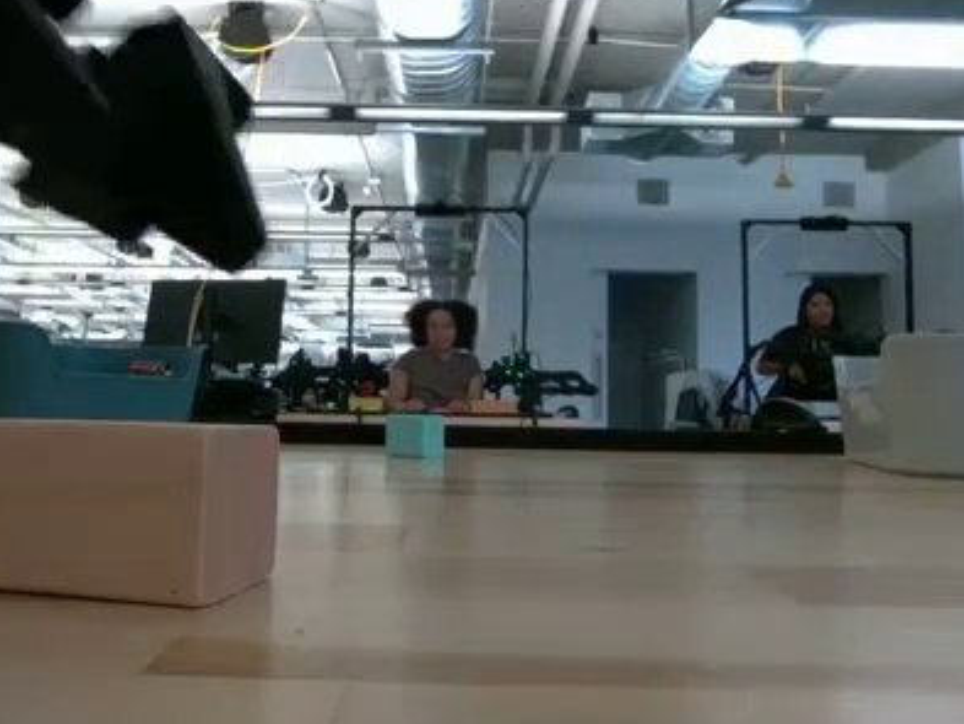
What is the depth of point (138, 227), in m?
0.175
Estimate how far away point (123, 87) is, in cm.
19.1
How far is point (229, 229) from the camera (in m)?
0.168
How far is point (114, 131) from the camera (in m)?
0.187
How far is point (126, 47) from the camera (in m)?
0.200
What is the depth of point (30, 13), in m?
0.115
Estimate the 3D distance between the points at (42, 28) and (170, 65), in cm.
8.0
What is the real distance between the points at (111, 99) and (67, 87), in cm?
8.4
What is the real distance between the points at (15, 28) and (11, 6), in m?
0.003
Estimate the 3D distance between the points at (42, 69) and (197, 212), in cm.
5.8
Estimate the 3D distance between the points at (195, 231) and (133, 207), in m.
0.019
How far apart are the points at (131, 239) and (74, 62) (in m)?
0.138
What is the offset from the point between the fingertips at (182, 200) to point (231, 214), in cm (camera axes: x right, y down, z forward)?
0.2, -0.1, 2.7
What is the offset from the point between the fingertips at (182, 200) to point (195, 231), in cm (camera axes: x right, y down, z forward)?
-0.6, 0.2, 2.8
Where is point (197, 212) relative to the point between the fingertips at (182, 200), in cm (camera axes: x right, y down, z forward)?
-0.6, -0.2, 2.9
